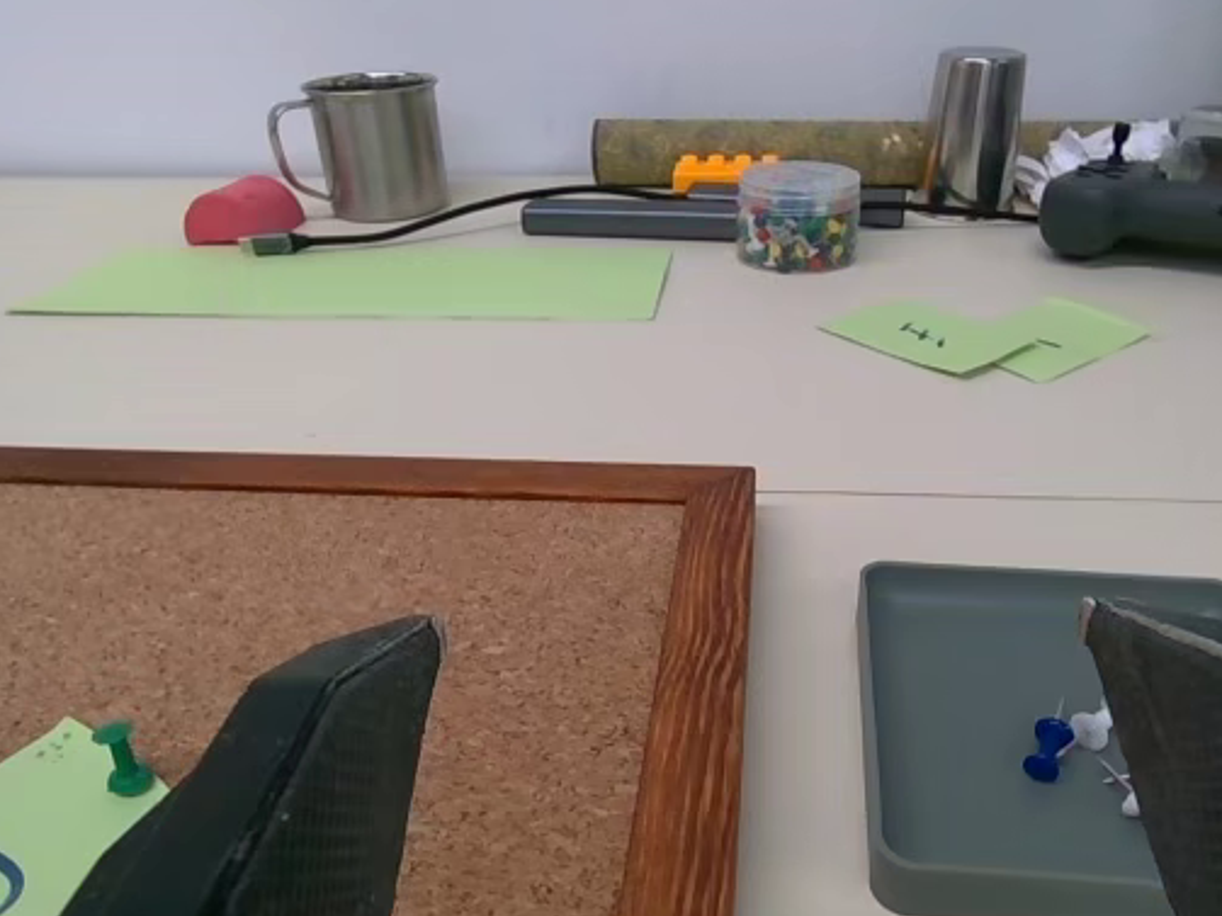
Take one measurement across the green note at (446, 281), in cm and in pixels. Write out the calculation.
True span: about 29.7 cm
Opposite edges: (71, 278), (662, 283)
Span in pixels = sqrt((662 - 71)^2 + (283 - 278)^2) = 591 px
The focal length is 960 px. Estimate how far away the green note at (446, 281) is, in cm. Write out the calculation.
Distance from the camera = focal length * true span / span in pixels = 960 * 29.7 / 591 = 48.2 cm
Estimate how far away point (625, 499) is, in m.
0.258
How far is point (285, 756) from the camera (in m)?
0.067
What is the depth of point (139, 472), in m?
0.274
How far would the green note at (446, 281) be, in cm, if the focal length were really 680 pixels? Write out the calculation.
Distance from the camera = focal length * true span / span in pixels = 680 * 29.7 / 591 = 34.2 cm
